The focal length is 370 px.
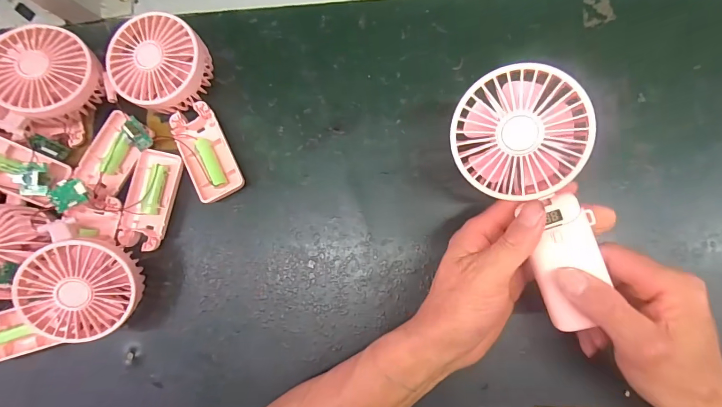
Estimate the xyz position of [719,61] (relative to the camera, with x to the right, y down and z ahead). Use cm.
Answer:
(31.4, -12.4, 31.6)

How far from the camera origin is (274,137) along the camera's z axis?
1.202 feet

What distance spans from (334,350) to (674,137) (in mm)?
355

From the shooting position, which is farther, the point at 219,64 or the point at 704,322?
the point at 219,64

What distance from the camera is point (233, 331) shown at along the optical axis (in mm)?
349

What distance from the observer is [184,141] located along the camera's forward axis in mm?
360

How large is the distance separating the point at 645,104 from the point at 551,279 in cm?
20.1

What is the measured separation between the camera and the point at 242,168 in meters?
0.363

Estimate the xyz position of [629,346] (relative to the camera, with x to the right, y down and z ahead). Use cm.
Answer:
(16.1, 8.6, 21.7)

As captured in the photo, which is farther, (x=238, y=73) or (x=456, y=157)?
(x=238, y=73)

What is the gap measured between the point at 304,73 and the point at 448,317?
0.872 feet

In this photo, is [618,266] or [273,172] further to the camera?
[273,172]

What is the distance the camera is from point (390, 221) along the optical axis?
13.51 inches

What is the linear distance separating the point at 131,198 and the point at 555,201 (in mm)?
373

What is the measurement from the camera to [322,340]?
13.40 inches

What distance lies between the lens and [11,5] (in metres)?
0.422

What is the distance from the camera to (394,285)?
339 mm

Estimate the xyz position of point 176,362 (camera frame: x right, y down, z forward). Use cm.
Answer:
(-17.4, 15.0, 35.2)

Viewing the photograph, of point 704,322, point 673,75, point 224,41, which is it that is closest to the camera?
point 704,322

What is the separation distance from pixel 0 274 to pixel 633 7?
2.003 feet

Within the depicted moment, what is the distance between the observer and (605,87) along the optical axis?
32.9 cm

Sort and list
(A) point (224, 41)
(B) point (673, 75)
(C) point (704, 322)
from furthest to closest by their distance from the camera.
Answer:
(A) point (224, 41), (B) point (673, 75), (C) point (704, 322)

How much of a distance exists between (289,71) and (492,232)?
0.822ft
